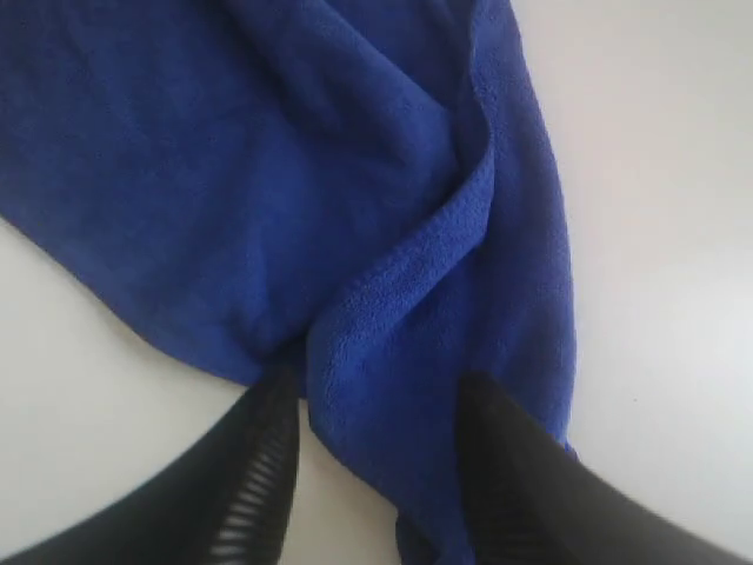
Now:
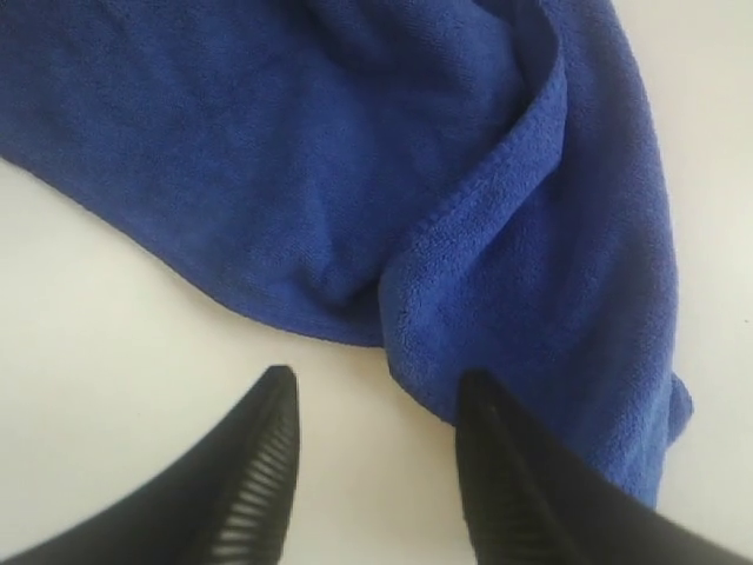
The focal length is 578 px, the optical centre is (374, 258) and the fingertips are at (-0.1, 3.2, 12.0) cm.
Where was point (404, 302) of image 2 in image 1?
[330, 354]
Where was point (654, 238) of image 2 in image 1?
[559, 317]
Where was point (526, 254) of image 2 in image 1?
[447, 320]
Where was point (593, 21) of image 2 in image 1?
[521, 119]
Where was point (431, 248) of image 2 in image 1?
[361, 305]
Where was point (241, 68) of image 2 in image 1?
[200, 116]
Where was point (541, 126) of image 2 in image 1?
[470, 205]
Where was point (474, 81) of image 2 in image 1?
[415, 158]
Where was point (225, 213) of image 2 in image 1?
[165, 251]
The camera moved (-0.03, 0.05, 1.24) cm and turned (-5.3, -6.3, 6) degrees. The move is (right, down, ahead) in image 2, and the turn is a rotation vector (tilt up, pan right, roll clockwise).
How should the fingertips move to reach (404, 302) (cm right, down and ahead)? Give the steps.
Same point in image 1: (330, 354)
Lens distortion: small
Without the rotation = (330, 354) rotated by (5.3, 6.3, -6) degrees = (401, 300)
Disparity in x = 401 - 404 = -3 px, too small to triangulate
Depth: about 20.9 cm
Right of the camera = (x - centre x) * depth / focal length = (404 - 374) * 20.9 / 578 = 1.1 cm
Down from the camera = (y - centre y) * depth / focal length = (302 - 258) * 20.9 / 578 = 1.6 cm
From the fingertips = (right, down, depth) - fingertips = (1.1, 1.6, 20.9) - (-0.1, 3.2, 12.0) = (1.2, -1.6, 8.9) cm
Between the fingers? no
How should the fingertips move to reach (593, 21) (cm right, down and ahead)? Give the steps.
Same point in image 1: (521, 119)
Lens distortion: small, but the point shifts too little to triangulate reliably
Depth: about 23.0 cm
Right of the camera: about 8.6 cm
Down from the camera: about -9.3 cm
From the fingertips = (right, down, depth) - fingertips = (8.6, -9.3, 23.0) - (-0.1, 3.2, 12.0) = (8.7, -12.5, 11.0) cm
Between the fingers? no
